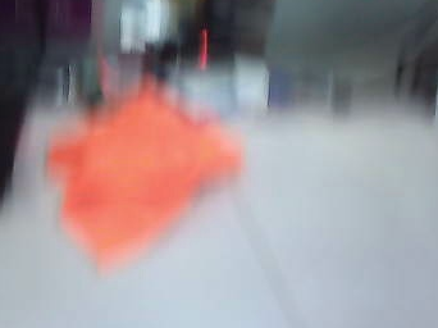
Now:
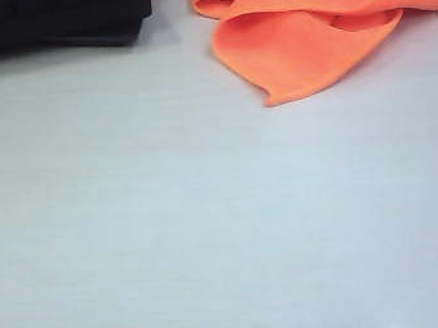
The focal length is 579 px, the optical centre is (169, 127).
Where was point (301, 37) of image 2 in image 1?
[125, 207]
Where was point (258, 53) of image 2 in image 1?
[93, 217]
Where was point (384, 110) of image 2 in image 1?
[178, 266]
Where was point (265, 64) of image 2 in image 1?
[98, 228]
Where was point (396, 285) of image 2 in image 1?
out of view
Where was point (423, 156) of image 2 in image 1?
[199, 305]
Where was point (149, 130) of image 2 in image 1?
[6, 290]
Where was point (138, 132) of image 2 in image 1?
out of view
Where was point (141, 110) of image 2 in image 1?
[1, 272]
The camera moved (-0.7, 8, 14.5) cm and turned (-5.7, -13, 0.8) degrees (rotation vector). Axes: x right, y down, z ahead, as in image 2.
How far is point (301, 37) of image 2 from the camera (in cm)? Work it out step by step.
Same point in image 1: (125, 207)
Lens distortion: small
Without the rotation = (125, 207) rotated by (5.7, 13, -0.8) degrees = (258, 149)
Shift in y = 149 - 37 = 112 px
Pixels from centre = 149 - 127 = 22 px
Depth = (focal length × move down - pixels from centre × move ahead) / shift = (579 × 8 - 22 × 14.5) / 112 = (4632 - 319) / 112 = 4313 / 112 = 38.5 cm
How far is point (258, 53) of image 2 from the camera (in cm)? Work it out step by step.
Same point in image 1: (93, 217)
Lens distortion: small
Without the rotation = (93, 217) rotated by (5.7, 13, -0.8) degrees = (226, 158)
Shift in y = 158 - 53 = 105 px
Pixels from centre = 158 - 127 = 31 px
Depth = (focal length × move down - pixels from centre × move ahead) / shift = (579 × 8 - 31 × 14.5) / 105 = (4632 - 449.5) / 105 = 4182.5 / 105 = 39.8 cm
